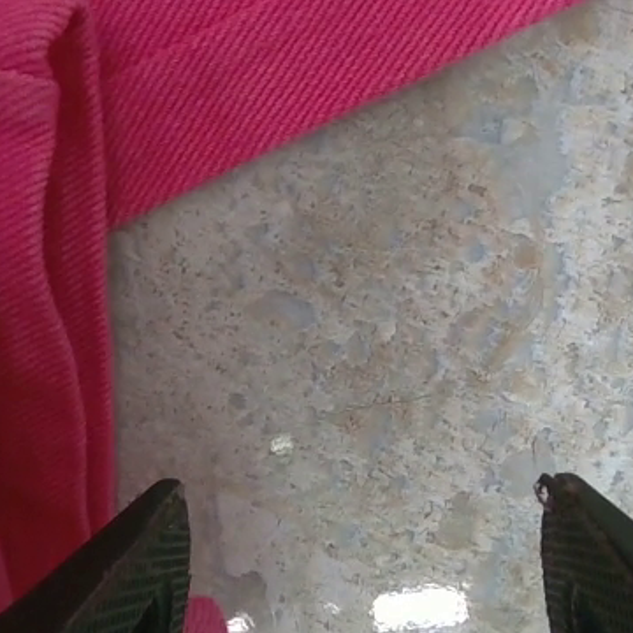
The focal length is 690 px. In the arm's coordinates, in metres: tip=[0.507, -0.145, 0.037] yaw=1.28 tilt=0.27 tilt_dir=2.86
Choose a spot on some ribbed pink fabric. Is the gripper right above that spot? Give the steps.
Ribbed pink fabric: pixel (43, 32)
Spot straight below the gripper: (365, 427)
Error right in the image ~ -0.045 m
Error up in the image ~ 0.066 m
Image right, in the arm's axes = (cos(yaw), sin(yaw)) = (cos(1.28), sin(1.28)) = (0.287, 0.958)
Image up, in the arm's axes = (-sin(yaw), cos(yaw)) = (-0.958, 0.287)
Move = error right * image right + error up * image up = -0.045 * (0.287, 0.958) + 0.066 * (-0.958, 0.287) = (-0.076, -0.024) m
Goal = tip + move = (0.507, -0.145) + (-0.076, -0.024) = (0.431, -0.169) m
Distance to move = sqrt((-0.076)**2 + (-0.024)**2) = 0.080 m
Lined up (within 0.02 m)? 0.080 >= 0.02, so no
